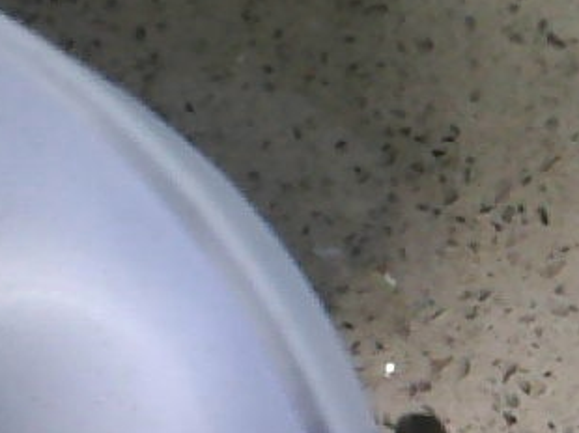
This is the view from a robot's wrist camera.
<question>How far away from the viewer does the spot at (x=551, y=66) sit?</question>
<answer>~0.149 m.</answer>
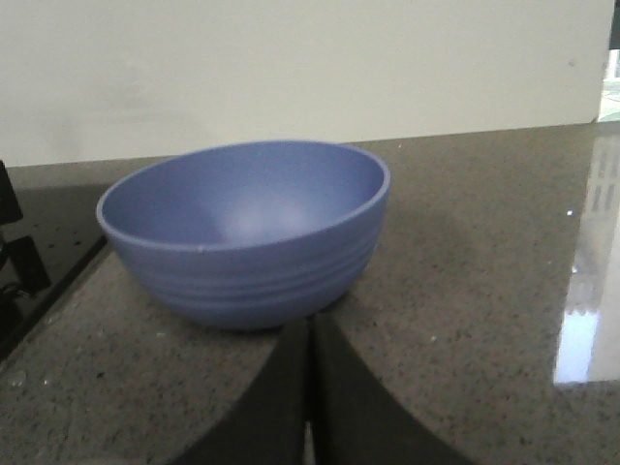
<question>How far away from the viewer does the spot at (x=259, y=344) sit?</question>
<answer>~0.243 m.</answer>
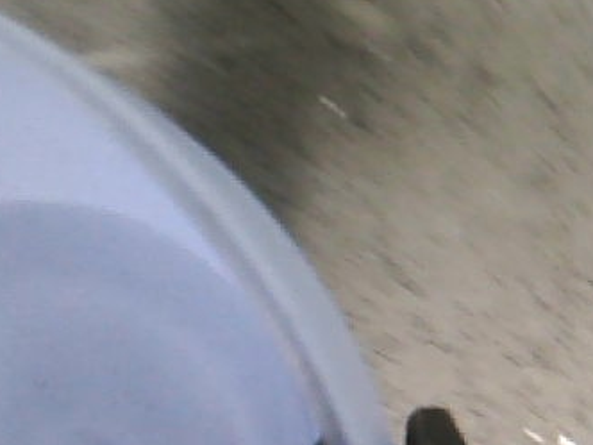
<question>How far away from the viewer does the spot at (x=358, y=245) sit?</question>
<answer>~0.212 m.</answer>
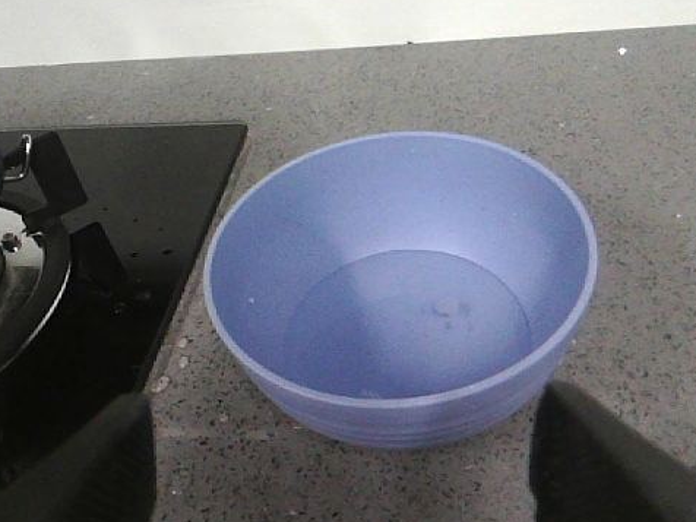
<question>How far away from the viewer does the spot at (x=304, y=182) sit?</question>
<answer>~0.324 m.</answer>
